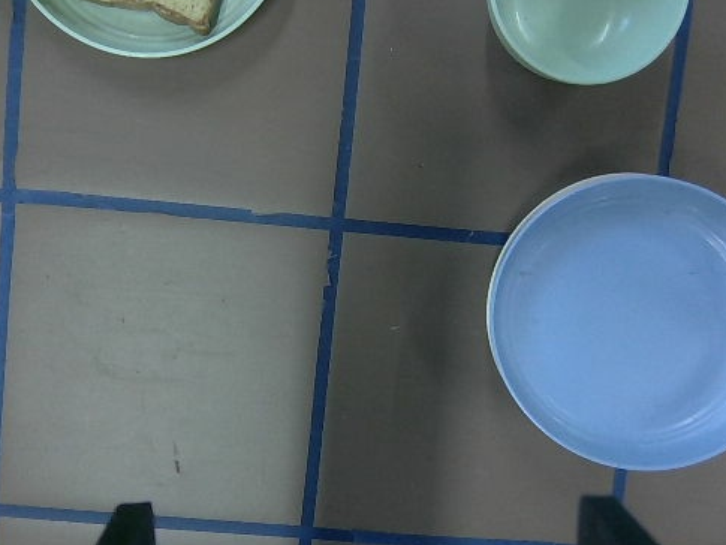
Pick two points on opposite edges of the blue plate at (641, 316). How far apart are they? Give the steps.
Actual size ≈ 21.2 cm
Edges: (634, 174), (634, 470)
Size in the image = 470 − 174 = 296 px
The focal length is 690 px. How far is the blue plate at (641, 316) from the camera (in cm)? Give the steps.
Distance from the camera = focal length × actual size ÷ size in the image = 690 × 21.2 ÷ 296 = 49.4 cm
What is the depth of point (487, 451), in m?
0.537
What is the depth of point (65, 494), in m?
0.526
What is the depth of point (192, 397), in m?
0.523
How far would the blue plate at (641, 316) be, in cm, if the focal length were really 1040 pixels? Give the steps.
Distance from the camera = focal length × actual size ÷ size in the image = 1040 × 21.2 ÷ 296 = 74.5 cm
